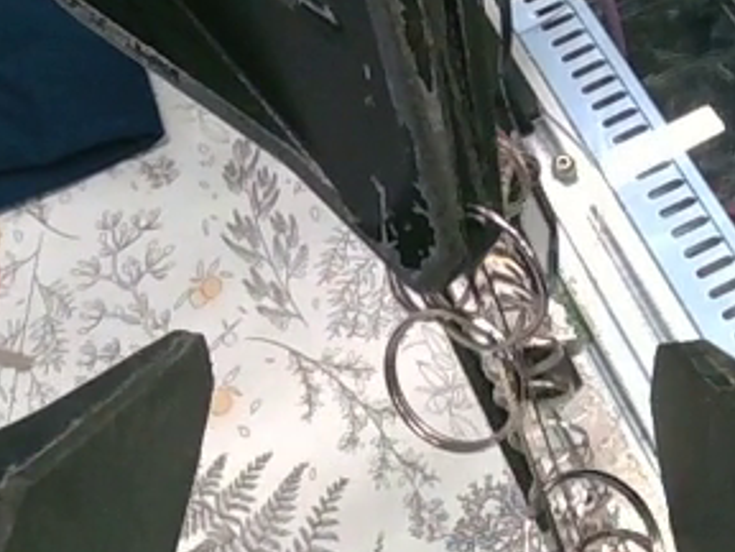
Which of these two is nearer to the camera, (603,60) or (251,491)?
(251,491)

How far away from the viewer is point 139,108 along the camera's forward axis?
52.8cm

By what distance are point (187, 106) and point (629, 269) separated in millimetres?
249

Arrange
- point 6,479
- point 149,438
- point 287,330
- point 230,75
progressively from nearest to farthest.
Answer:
1. point 6,479
2. point 149,438
3. point 230,75
4. point 287,330

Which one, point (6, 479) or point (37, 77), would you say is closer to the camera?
point (6, 479)

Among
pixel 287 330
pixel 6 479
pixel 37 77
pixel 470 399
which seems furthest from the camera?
pixel 37 77

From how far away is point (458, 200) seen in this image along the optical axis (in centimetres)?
13.1

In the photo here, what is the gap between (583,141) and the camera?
0.473m

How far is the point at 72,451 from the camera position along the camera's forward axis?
9.9 cm

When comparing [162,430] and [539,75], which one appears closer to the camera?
[162,430]

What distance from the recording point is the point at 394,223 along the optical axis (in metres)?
0.135

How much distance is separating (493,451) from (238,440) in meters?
0.115

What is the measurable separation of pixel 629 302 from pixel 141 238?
0.242m

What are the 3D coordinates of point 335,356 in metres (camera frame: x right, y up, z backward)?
(-0.014, -0.036, -0.460)

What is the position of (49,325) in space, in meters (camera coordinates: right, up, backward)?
(-0.155, -0.024, -0.501)

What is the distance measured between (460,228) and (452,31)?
2.6 cm

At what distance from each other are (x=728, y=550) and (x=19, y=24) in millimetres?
519

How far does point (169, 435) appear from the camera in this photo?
12.6cm

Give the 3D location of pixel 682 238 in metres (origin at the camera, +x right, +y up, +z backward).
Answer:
(0.144, 0.017, -0.442)

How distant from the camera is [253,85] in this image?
0.476ft

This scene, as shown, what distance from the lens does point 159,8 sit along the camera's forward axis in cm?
14.9

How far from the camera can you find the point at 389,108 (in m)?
0.126

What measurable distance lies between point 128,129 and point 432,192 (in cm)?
42.1
